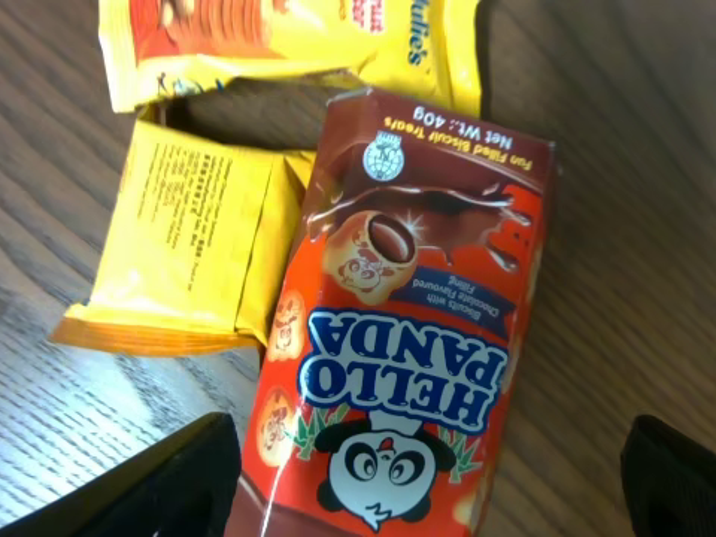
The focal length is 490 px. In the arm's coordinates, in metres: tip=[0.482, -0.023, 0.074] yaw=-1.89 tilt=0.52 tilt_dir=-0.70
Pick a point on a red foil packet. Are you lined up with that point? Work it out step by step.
Red foil packet: at (402, 315)
Where the gripper would land: (393, 393)
Offset right in the picture ≈ 0.002 m
Offset up in the picture ≈ 0.022 m
Picture right, in the arm's axes = (cos(yaw), sin(yaw)) = (cos(-1.89), sin(-1.89)) = (-0.314, -0.949)
Picture up, in the arm's axes = (-sin(yaw), cos(yaw)) = (0.949, -0.314)
Move = offset right × picture right + offset up × picture up = 0.002 × (-0.314, -0.949) + 0.022 × (0.949, -0.314) = (0.020, -0.009) m
New position = tip + move = (0.482, -0.023) + (0.020, -0.009) = (0.502, -0.032) m
Distance to move = √(0.020² + (-0.009)²) = 0.022 m
Lined up (within 0.02 m)? 0.022 ≥ 0.02, so no
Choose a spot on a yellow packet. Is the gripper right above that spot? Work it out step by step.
Yellow packet: at (182, 45)
Where the gripper would land: (393, 393)
Offset right in the picture ≈ -0.061 m
Offset up in the picture ≈ 0.100 m
Picture right, in the arm's axes = (cos(yaw), sin(yaw)) = (cos(-1.89), sin(-1.89)) = (-0.314, -0.949)
Picture up, in the arm's axes = (-sin(yaw), cos(yaw)) = (0.949, -0.314)
Move = offset right × picture right + offset up × picture up = -0.061 × (-0.314, -0.949) + 0.100 × (0.949, -0.314) = (0.114, 0.026) m
New position = tip + move = (0.482, -0.023) + (0.114, 0.026) = (0.596, 0.003) m
Distance to move = √(0.114² + 0.026²) = 0.117 m
Lined up (within 0.02 m)? 0.117 ≥ 0.02, so no
